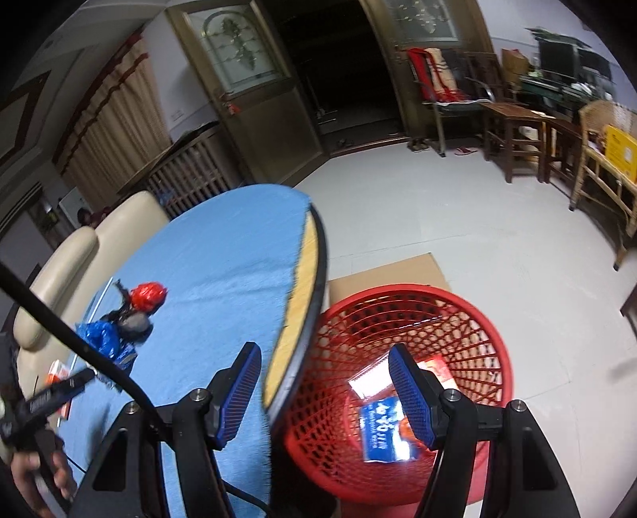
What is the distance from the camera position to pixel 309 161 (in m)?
2.081

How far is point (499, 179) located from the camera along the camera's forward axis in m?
1.192

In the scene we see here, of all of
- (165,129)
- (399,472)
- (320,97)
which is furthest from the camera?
(320,97)

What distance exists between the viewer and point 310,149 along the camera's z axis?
6.732ft

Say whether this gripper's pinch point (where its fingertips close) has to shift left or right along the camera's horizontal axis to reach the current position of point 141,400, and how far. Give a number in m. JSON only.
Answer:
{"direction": "left", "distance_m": 0.058}

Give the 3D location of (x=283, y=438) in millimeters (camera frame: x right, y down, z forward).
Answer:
(-36, 148, 193)

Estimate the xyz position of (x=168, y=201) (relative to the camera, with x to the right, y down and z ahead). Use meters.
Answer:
(-1.538, -0.795, 2.008)

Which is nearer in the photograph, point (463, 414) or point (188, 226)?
point (463, 414)

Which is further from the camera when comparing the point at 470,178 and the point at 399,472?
the point at 470,178

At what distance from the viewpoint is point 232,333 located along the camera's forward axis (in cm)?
25.1

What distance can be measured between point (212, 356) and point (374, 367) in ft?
0.677

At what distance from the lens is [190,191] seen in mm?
1936

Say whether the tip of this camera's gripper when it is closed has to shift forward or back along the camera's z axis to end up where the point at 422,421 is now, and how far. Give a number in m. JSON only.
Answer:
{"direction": "back", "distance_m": 0.058}

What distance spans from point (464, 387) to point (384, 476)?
0.140 meters

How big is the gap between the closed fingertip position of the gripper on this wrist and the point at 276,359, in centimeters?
9.4

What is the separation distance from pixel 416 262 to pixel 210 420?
1.447 ft

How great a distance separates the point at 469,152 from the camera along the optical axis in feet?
5.039

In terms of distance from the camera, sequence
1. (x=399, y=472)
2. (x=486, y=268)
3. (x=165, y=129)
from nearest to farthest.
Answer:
(x=399, y=472), (x=486, y=268), (x=165, y=129)

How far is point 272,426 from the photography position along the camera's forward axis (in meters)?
0.171

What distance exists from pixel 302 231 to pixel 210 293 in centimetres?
15.7

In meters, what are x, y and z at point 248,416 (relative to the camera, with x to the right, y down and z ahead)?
(-0.062, 0.114, 0.176)

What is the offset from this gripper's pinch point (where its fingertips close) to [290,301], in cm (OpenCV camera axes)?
(-3.3, -1.5, 12.2)

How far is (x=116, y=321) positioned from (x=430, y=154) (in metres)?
2.171

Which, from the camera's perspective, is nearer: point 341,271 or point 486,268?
point 486,268

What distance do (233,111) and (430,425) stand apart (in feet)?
6.163

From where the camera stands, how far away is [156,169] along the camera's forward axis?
1708 mm

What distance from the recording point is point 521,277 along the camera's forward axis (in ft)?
2.444
